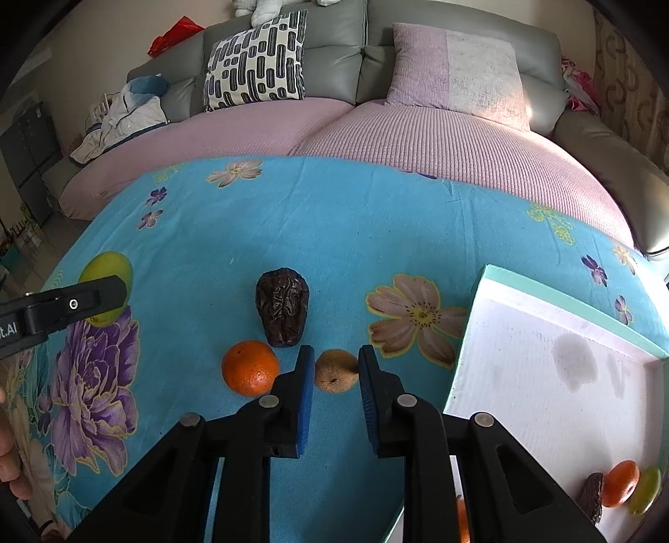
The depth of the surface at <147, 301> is 19.6 cm.
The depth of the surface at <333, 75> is 65.5 cm.
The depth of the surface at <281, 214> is 25.4 cm.
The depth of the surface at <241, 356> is 13.7 cm.
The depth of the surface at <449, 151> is 33.7 cm.
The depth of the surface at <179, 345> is 16.8 cm.
